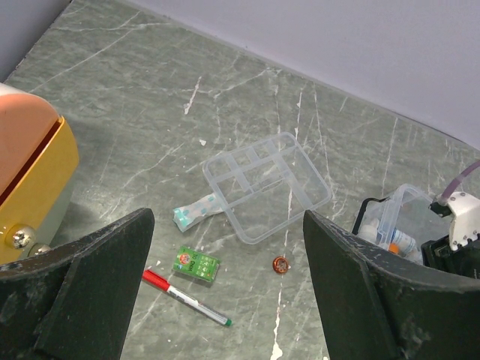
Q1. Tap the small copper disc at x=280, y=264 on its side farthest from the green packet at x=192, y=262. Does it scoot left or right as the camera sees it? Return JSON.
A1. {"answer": "left"}

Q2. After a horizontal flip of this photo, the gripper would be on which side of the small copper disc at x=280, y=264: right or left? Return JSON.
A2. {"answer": "right"}

